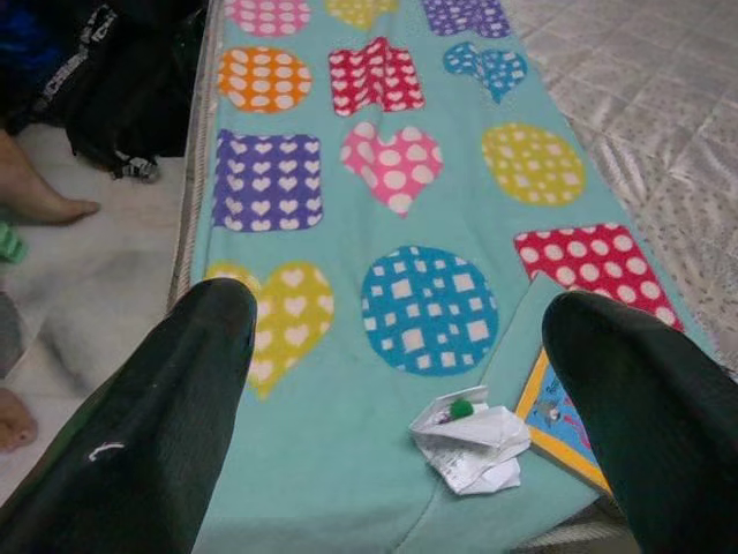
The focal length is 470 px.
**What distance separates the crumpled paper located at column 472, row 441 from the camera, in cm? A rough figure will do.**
Looks like 34 cm.

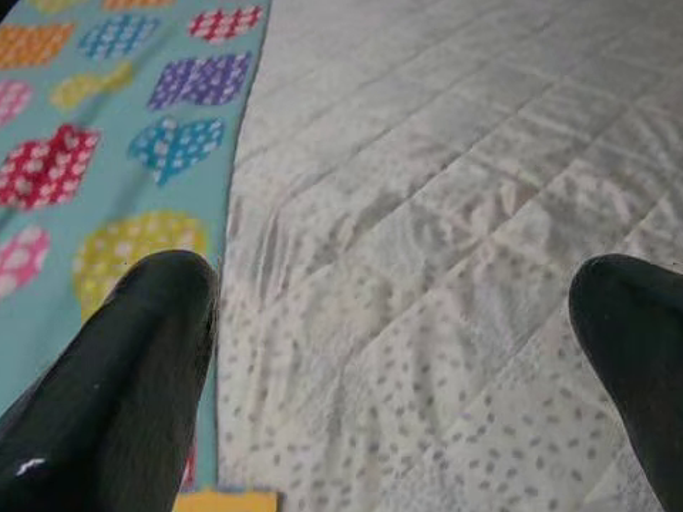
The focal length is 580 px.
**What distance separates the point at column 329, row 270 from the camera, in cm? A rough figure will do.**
Looks like 54 cm.

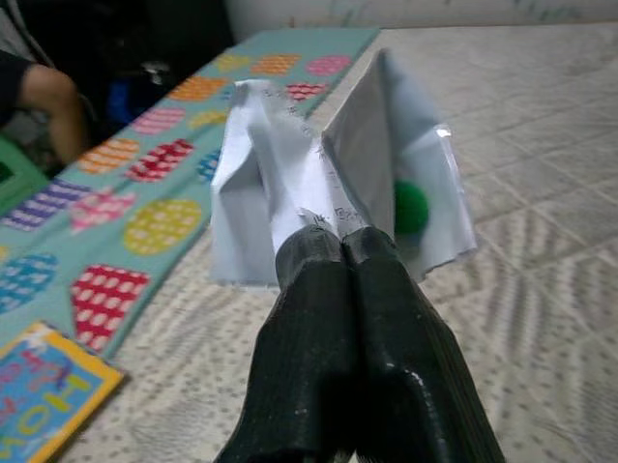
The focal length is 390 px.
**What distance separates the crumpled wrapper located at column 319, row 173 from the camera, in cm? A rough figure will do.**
Looks like 12 cm.

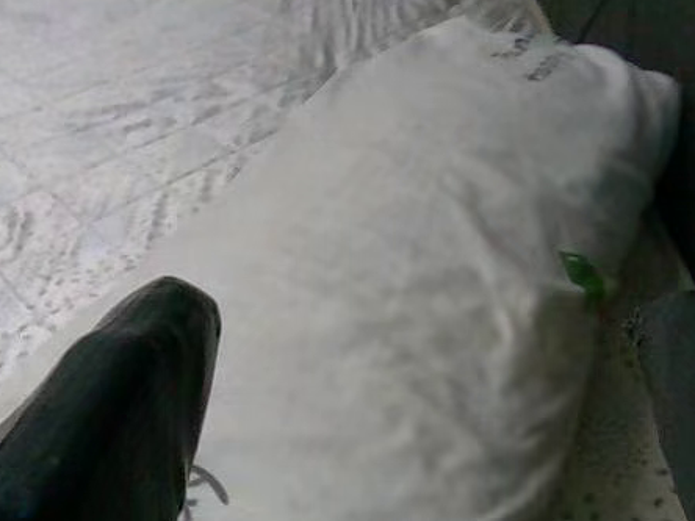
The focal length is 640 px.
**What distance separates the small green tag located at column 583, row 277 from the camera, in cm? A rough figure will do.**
Looks like 40 cm.

